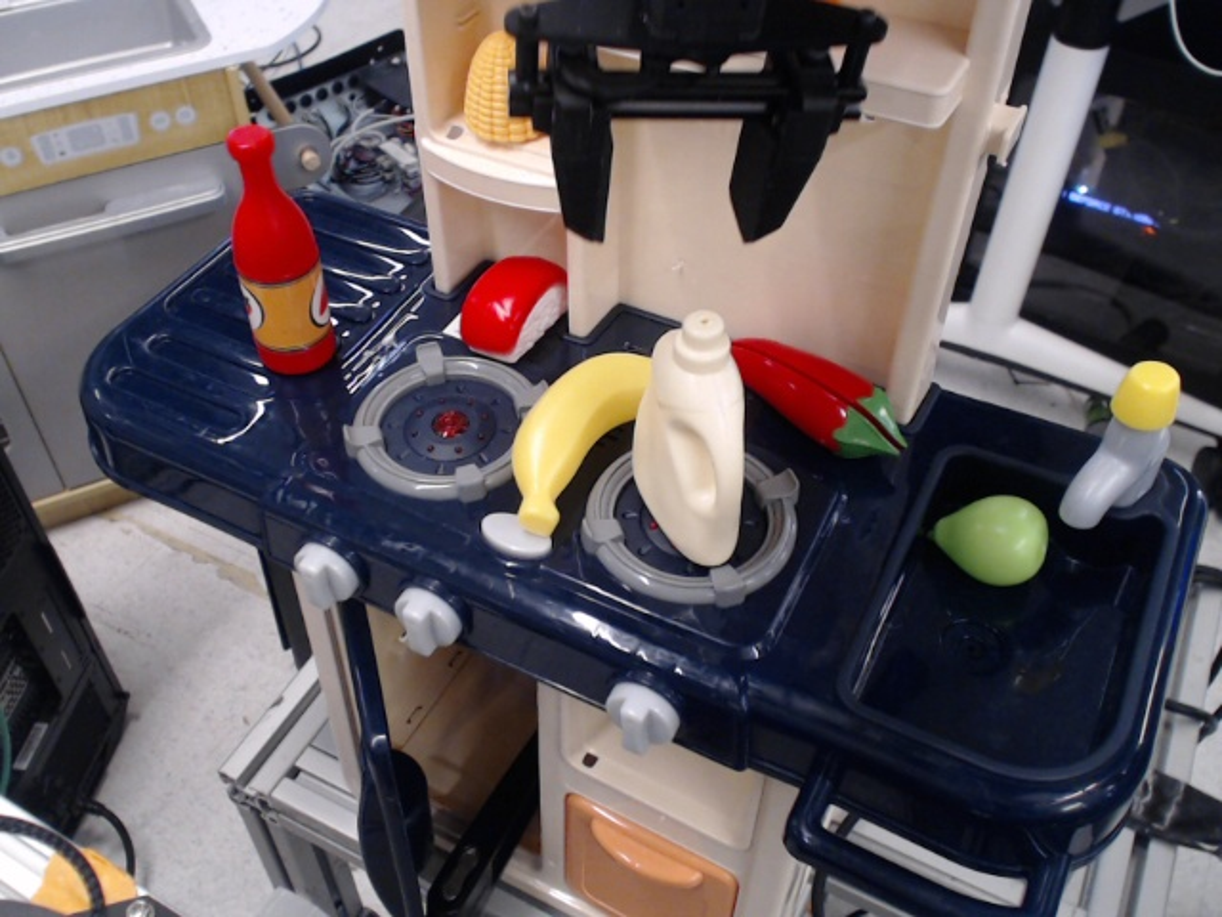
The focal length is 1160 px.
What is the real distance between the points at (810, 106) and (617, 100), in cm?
5.3
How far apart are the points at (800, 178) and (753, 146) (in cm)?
2.3
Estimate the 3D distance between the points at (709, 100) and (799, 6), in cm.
3.4
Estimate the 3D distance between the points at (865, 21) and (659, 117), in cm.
6.1
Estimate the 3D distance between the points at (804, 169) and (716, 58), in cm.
4.7
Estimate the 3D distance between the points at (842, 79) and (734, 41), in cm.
4.1
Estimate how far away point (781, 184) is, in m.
0.339
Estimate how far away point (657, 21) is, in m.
0.298
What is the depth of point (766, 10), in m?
0.316
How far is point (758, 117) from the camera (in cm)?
33.0
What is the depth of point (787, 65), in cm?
32.9
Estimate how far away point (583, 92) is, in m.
0.309
